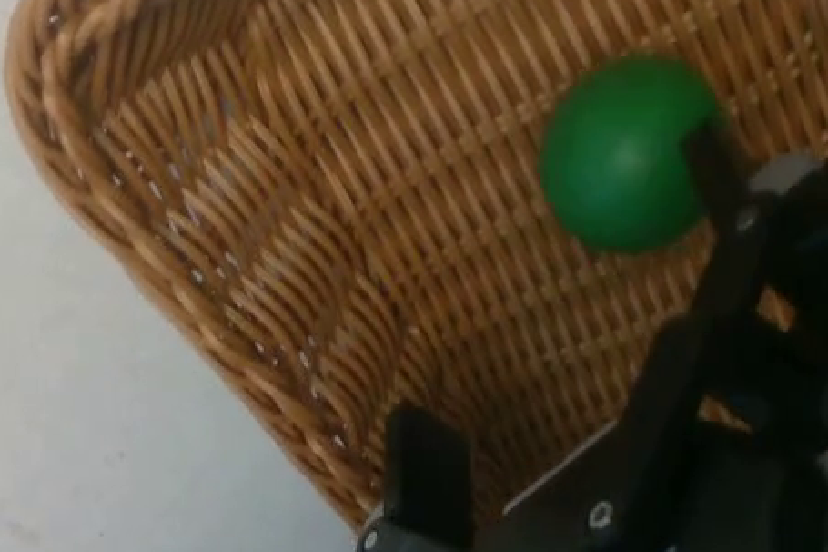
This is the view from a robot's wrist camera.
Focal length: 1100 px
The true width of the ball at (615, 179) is 3.4 centimeters.
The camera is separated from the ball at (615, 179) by 24.5 centimeters.
